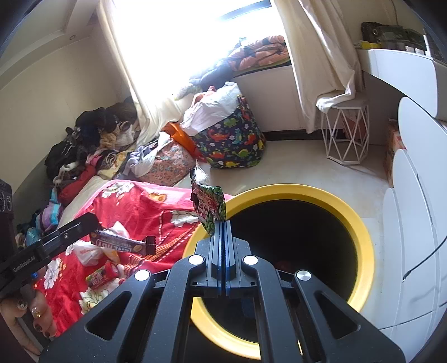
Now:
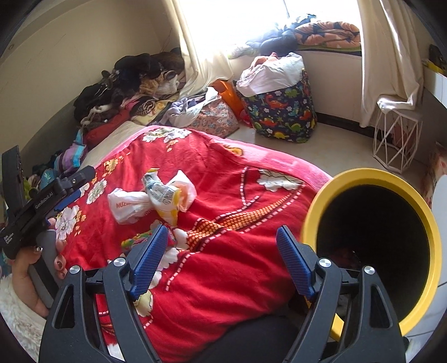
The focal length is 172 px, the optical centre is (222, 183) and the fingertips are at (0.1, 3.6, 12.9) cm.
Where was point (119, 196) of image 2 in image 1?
[80, 246]
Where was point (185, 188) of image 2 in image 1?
[121, 234]
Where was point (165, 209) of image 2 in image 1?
[108, 252]
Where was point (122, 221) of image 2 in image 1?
[85, 263]
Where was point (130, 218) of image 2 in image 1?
[91, 261]
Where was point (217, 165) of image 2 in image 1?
[144, 212]
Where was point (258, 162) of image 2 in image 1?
[172, 205]
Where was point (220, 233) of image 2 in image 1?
[141, 264]
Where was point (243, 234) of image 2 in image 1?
[156, 263]
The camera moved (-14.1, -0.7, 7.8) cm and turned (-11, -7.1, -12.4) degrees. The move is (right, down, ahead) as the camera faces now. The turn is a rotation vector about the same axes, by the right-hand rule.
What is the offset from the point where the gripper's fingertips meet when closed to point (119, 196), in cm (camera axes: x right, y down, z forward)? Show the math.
In image 1: (80, 246)
Lens distortion: too large to triangulate
Estimated depth ≈ 27.6 cm
Right of the camera ≈ -19.0 cm
Down from the camera ≈ 2.5 cm
Offset = (right, down, depth) − fingertips = (-19.0, 2.5, 27.6) − (0.1, 3.6, 12.9) = (-19.1, -1.1, 14.7) cm
If I closed now, would that point be between the fingertips? no
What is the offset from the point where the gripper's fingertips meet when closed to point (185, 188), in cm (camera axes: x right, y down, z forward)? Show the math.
In image 1: (121, 234)
Lens distortion: too large to triangulate
Estimated depth ≈ 29.0 cm
Right of the camera ≈ -6.4 cm
Down from the camera ≈ 0.9 cm
Offset = (right, down, depth) − fingertips = (-6.4, 0.9, 29.0) − (0.1, 3.6, 12.9) = (-6.5, -2.7, 16.1) cm
If I closed now, would that point be between the fingertips? no
